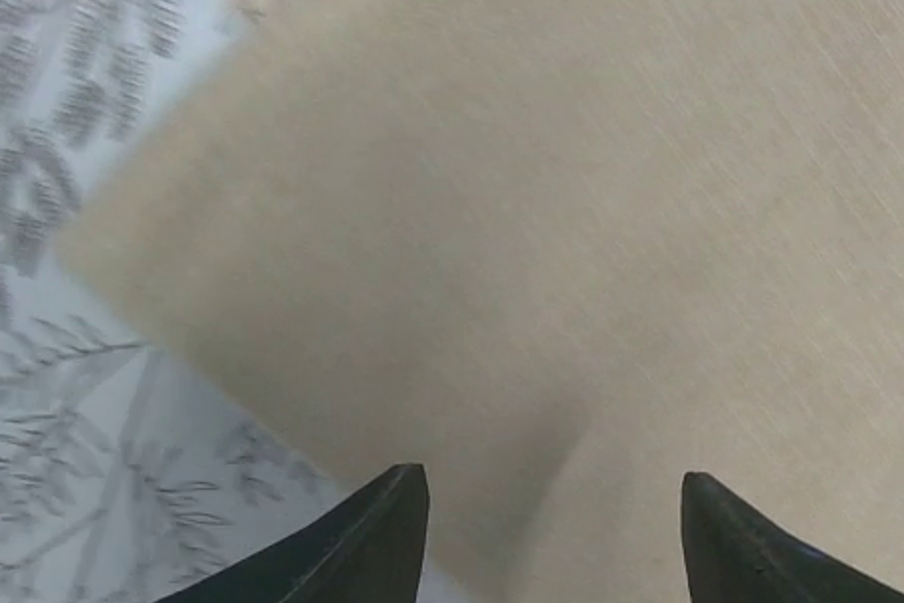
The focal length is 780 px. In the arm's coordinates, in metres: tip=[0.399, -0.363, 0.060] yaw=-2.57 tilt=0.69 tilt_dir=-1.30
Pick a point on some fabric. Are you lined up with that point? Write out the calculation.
Fabric: at (565, 211)
Going straight down, the gripper lands at: (515, 435)
Error right in the picture ~ 0.011 m
Error up in the picture ~ 0.051 m
Picture right, in the arm's axes = (cos(yaw), sin(yaw)) = (cos(-2.57), sin(-2.57)) = (-0.841, -0.541)
Picture up, in the arm's axes = (-sin(yaw), cos(yaw)) = (0.541, -0.841)
Move = error right * picture right + error up * picture up = 0.011 * (-0.841, -0.541) + 0.051 * (0.541, -0.841) = (0.018, -0.049) m
Goal = tip + move = (0.399, -0.363) + (0.018, -0.049) = (0.417, -0.412) m
Distance to move = sqrt(0.018**2 + (-0.049)**2) = 0.052 m
Lined up (within 0.02 m)? 0.052 >= 0.02, so no
